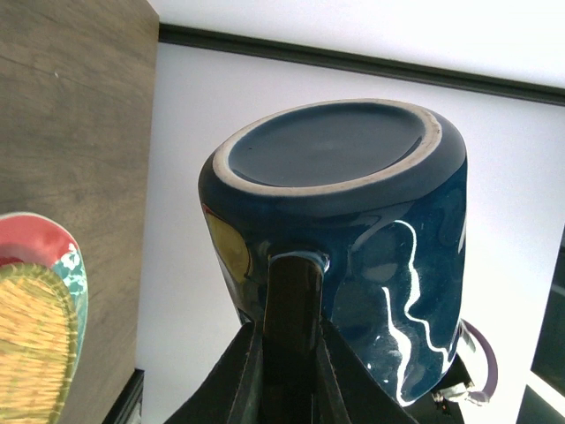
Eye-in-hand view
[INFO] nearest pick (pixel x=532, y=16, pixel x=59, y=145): pixel x=59, y=145
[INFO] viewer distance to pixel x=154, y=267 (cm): 74.9
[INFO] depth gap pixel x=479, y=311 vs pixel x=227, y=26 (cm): 16.4
